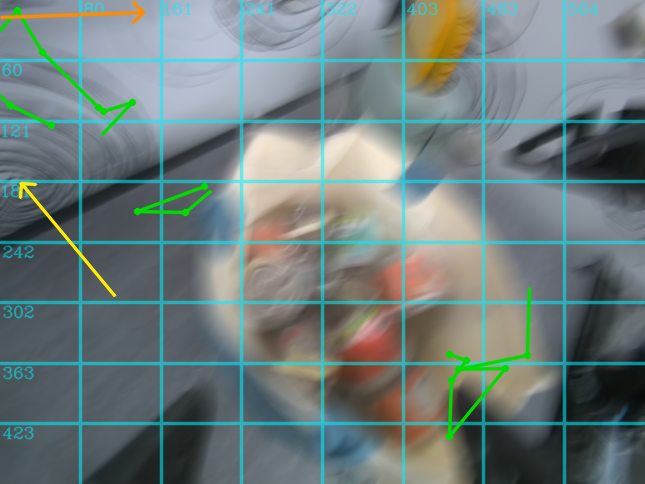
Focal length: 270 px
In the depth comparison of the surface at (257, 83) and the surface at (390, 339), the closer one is the surface at (390, 339).
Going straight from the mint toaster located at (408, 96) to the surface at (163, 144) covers 0.405 metres.
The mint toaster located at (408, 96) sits 0.416 metres from the camera.
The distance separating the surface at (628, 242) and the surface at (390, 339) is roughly 0.676 metres.
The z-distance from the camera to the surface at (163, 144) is 0.459 metres.
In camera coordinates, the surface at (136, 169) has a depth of 0.449 metres.
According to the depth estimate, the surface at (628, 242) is 0.577 metres from the camera.
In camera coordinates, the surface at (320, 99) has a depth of 0.606 metres.
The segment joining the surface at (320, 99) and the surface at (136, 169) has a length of 0.387 metres.
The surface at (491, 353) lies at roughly 0.263 metres from the camera.
